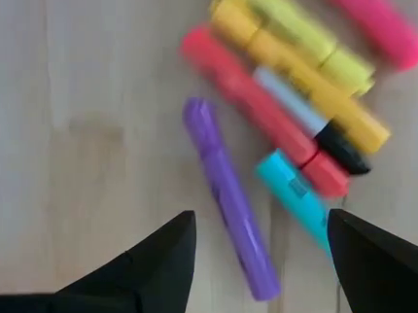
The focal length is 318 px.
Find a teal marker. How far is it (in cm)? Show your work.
Pixel: (294, 198)
Opposite edges: (290, 213), (314, 193)
Span in the image = √((314 − 290)² + (213 − 193)²) = 31 px
True span ≈ 1.8 cm
Depth = focal length × true span / span in the image = 318 × 1.8 / 31 = 18.5 cm
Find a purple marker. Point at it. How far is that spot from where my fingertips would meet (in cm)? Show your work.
Where the fingertips would meet: at (269, 226), depth ≈ 10.9 cm
Purple marker: at (231, 195), depth ≈ 17.9 cm
Ahead = object depth − fingertip depth = 17.9 − 10.9 = 7.0 cm
Right of the fingertips ≈ -1.4 cm
Down from the fingertips ≈ -0.6 cm
Straight-line distance = √(ahead² + right² + down²) = √(7.0² + (-1.4)² + (-0.6)²) = 7.2 cm
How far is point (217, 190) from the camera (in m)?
0.181
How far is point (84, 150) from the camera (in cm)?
18.6
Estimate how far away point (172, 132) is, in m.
0.186
